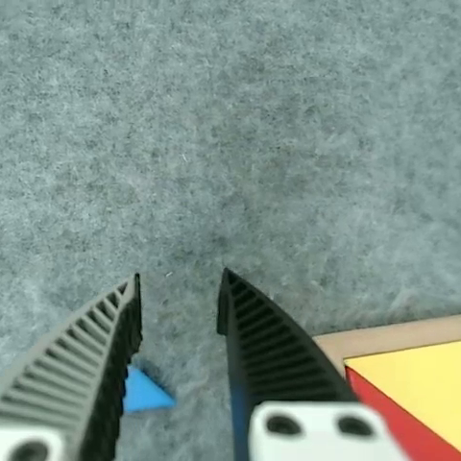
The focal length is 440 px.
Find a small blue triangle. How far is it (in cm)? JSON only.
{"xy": [143, 392], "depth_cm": 16.9}
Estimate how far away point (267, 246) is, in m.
0.193
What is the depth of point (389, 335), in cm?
18.5
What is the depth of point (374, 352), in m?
0.179
